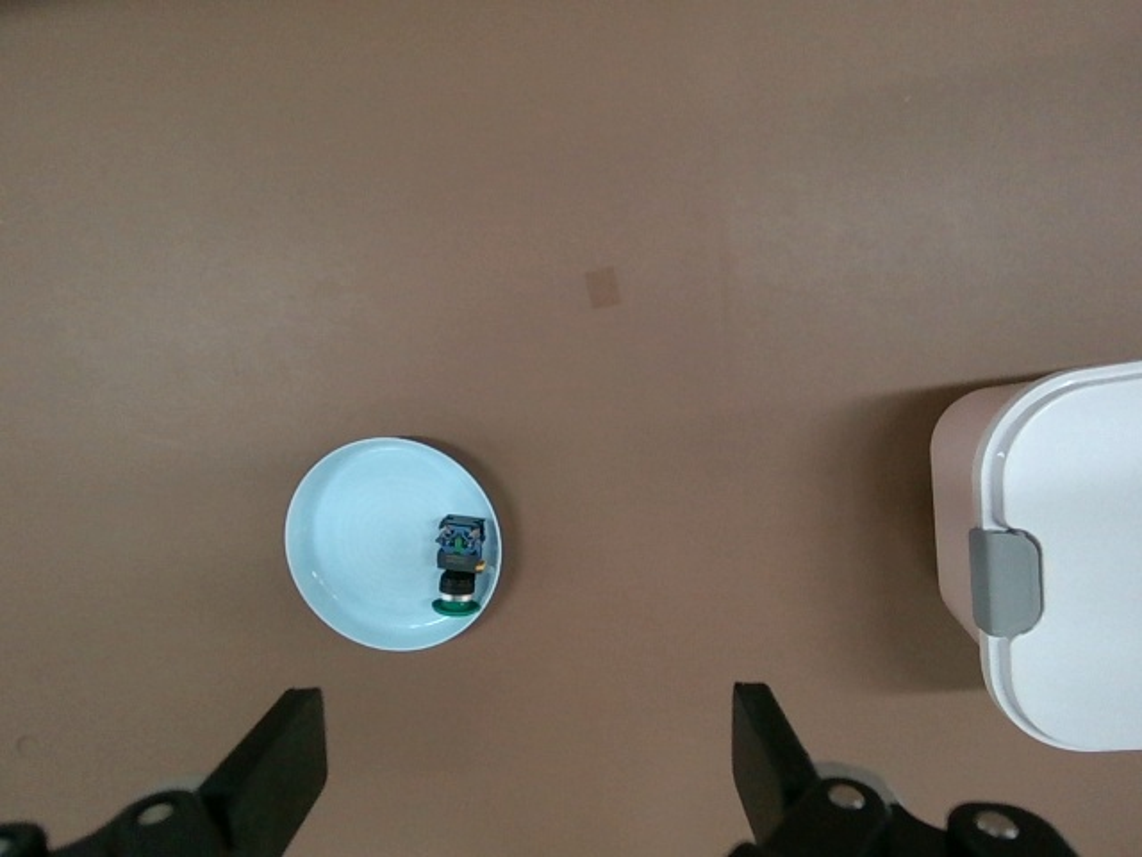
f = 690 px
In reality, the plate is 18.1 cm wide.
The plate lies at roughly 58.5 cm from the camera.
